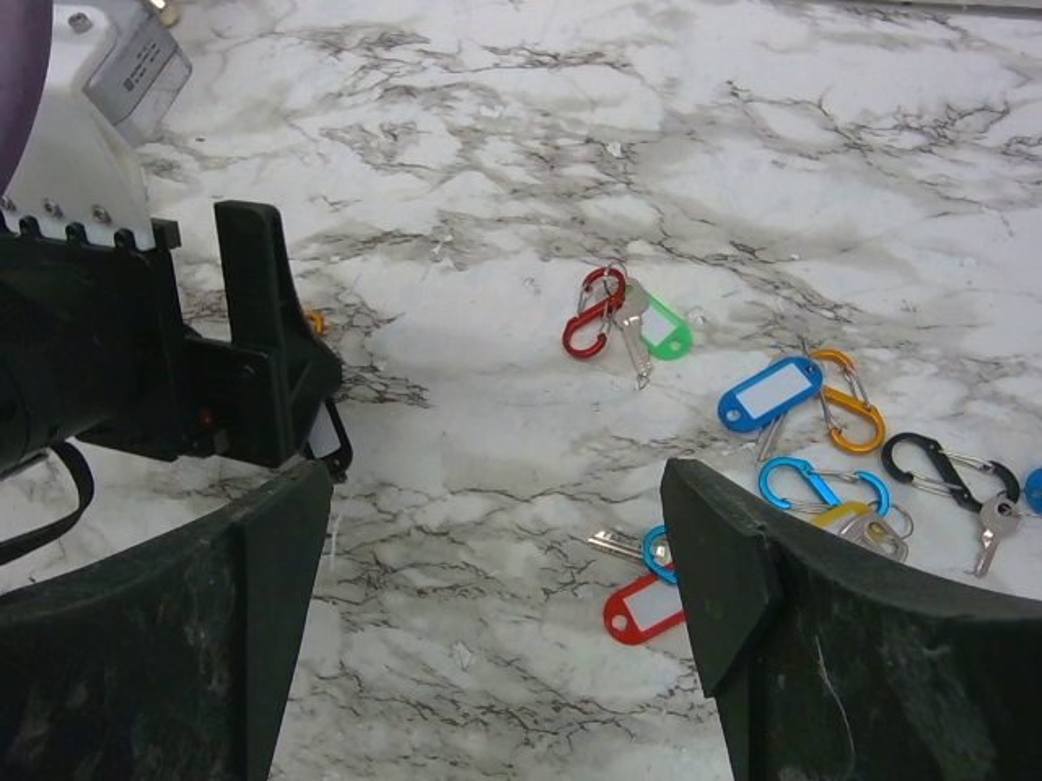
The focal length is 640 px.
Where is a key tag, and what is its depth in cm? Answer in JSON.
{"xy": [790, 381], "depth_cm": 28.5}
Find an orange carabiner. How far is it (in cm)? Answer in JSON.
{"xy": [855, 402], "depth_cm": 28.0}
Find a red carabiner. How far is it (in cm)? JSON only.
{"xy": [603, 309], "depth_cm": 31.6}
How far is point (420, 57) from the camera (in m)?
0.432
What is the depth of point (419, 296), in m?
0.345
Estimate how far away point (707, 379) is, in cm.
30.0
